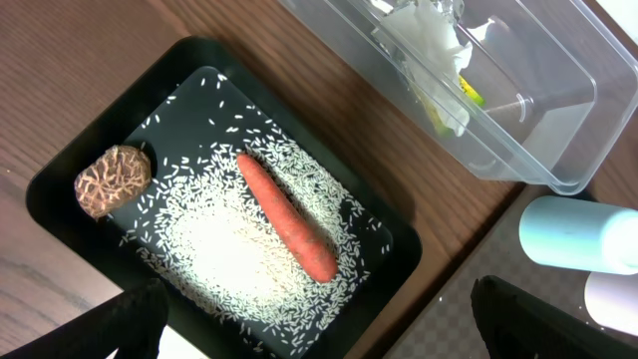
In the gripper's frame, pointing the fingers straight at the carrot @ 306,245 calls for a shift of 11 millimetres left and 100 millimetres down.
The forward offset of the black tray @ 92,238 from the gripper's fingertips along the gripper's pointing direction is 146 millimetres.
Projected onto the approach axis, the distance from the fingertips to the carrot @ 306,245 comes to 154 millimetres.
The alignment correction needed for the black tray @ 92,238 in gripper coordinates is 189 millimetres left and 88 millimetres down.
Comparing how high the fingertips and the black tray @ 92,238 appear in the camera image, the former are lower.
